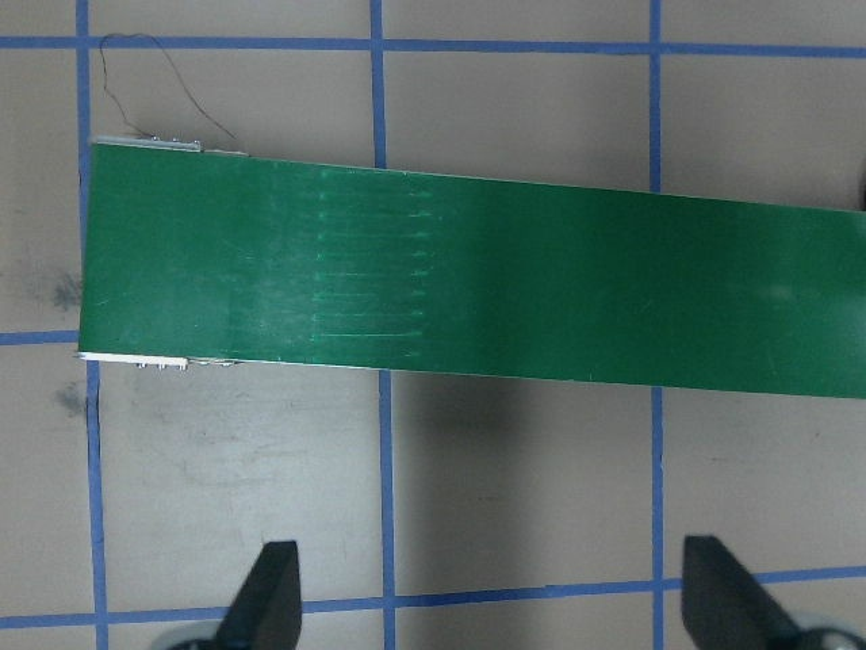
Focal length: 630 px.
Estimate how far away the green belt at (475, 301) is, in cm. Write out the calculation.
Physical size: about 14.7 cm
Endpoints: (472, 373), (482, 180)
Size in pixels = sqrt((482 - 472)^2 + (373 - 180)^2) = 193 px
Distance = focal length * physical size / size in pixels = 630 * 14.7 / 193 = 48.0 cm
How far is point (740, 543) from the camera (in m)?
0.57
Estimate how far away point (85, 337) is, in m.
0.45
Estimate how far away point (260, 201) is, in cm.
46.0
